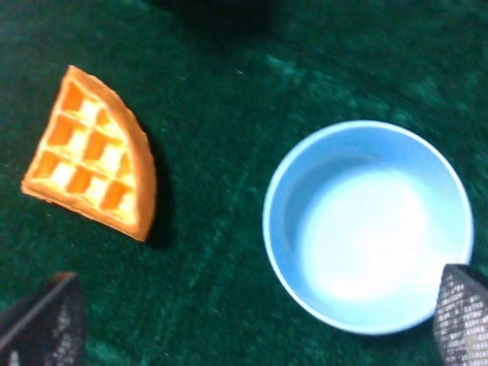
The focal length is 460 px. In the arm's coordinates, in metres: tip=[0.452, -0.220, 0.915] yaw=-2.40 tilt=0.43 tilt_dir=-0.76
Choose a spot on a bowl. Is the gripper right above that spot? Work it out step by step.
Bowl: at (269, 221)
Going straight down, the gripper lands at: (259, 243)
Gap right in the image ≈ 0.007 m
Gap up in the image ≈ 0.017 m
Image right, in the arm's axes = (cos(yaw), sin(yaw)) = (cos(-2.40), sin(-2.40)) = (-0.737, -0.675)
Image up, in the arm's axes = (-sin(yaw), cos(yaw)) = (0.675, -0.737)
Move = gap right × image right + gap up × image up = 0.007 × (-0.737, -0.675) + 0.017 × (0.675, -0.737) = (0.006, -0.017) m
Target = tip + move = (0.452, -0.220) + (0.006, -0.017) = (0.458, -0.237) m
Distance to move = √(0.006² + (-0.017)²) = 0.018 m
Lined up (within 0.02 m)? 0.018 < 0.02, so yes
